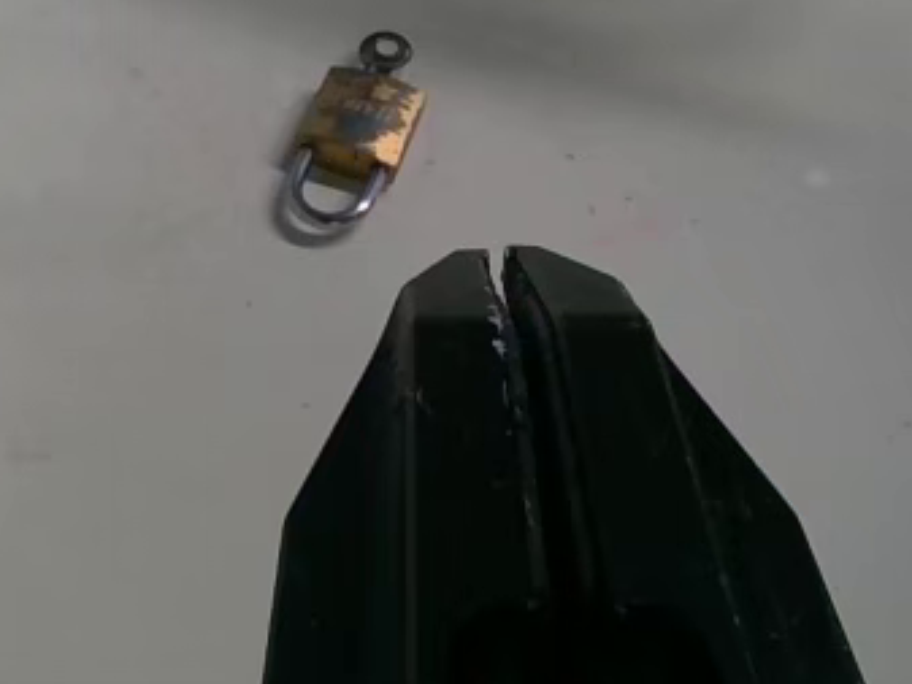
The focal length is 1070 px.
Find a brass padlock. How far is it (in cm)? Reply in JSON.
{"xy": [358, 128], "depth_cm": 22.3}
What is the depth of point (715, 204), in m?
0.229
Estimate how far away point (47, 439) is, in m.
0.185
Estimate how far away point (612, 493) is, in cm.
6.4
